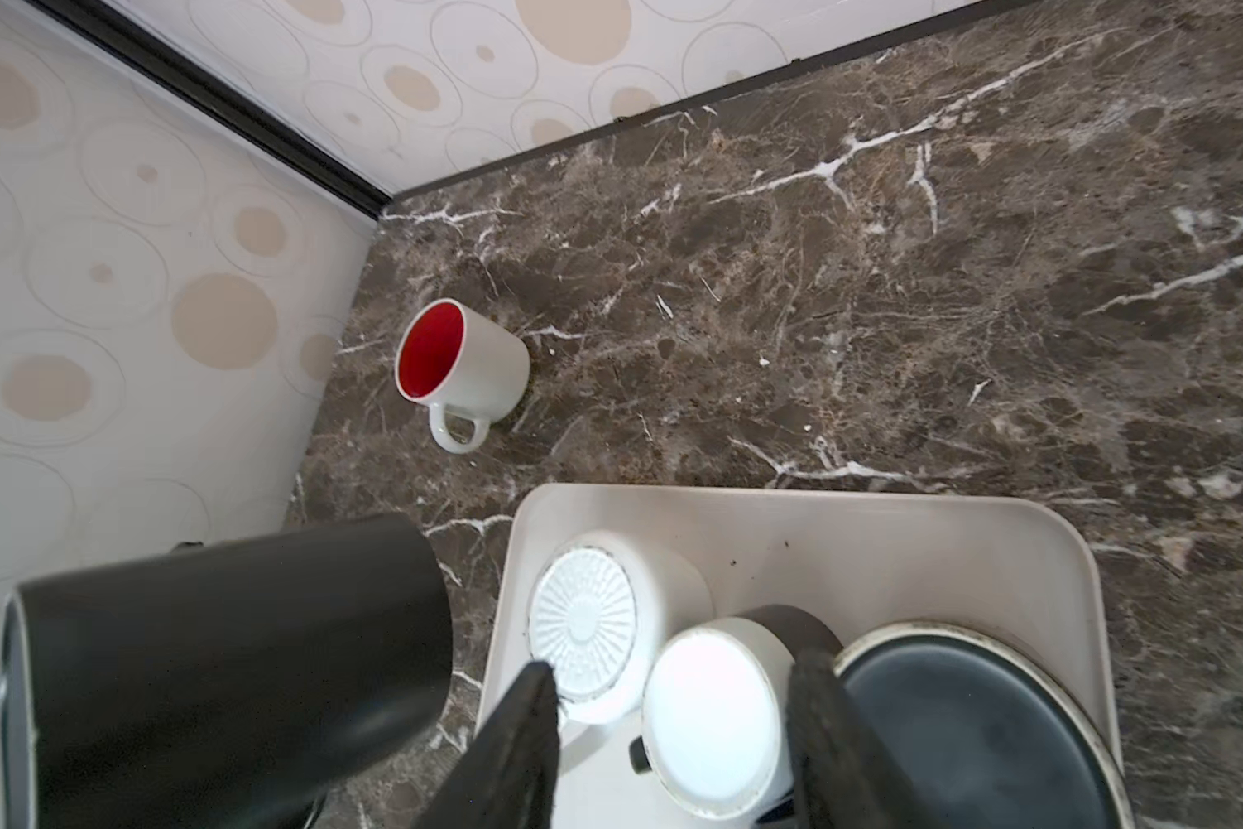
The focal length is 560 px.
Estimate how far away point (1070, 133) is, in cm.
34.7
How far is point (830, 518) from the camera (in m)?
0.34
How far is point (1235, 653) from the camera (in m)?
0.24
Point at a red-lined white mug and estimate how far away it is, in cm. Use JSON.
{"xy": [462, 365], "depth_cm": 44.4}
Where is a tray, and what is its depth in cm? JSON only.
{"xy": [865, 558], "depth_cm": 32.4}
